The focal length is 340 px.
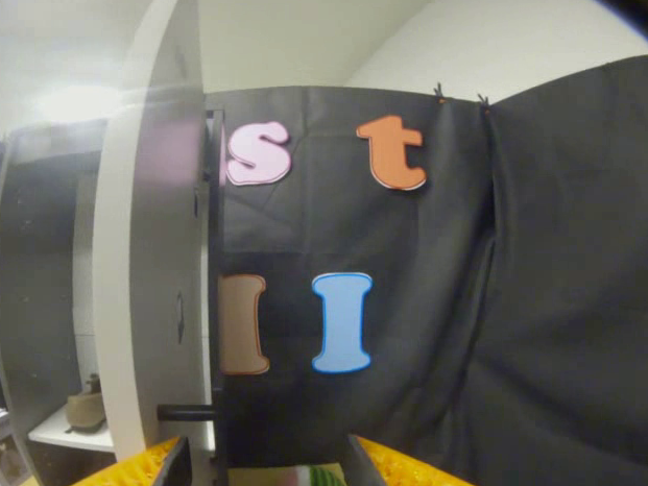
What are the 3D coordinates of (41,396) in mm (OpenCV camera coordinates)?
(-529, 303, 413)

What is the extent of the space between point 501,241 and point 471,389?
0.51 metres

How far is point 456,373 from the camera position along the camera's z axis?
91.9 centimetres

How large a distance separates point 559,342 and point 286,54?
91.80 inches

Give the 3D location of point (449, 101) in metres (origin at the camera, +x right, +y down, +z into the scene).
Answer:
(0.420, -0.552, 0.992)

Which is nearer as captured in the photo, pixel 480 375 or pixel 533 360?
pixel 533 360

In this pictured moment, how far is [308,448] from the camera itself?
2.797 feet

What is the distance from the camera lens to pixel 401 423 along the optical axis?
0.89m

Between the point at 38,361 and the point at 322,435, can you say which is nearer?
the point at 38,361

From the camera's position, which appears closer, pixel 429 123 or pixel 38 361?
pixel 38 361

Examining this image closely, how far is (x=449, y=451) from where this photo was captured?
2.874ft

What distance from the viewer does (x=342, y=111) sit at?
3.198ft

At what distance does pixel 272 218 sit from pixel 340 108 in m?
0.45

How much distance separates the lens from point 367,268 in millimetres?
923

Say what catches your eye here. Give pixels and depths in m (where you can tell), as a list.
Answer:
- shoe cabinet [44, 285]: 0.510 m
- cabinet door [148, 285]
- brownish shoe [86, 408]: 0.405 m

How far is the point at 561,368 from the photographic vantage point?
60.0 centimetres

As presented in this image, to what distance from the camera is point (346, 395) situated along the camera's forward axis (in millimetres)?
881

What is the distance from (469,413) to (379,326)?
1.439 ft
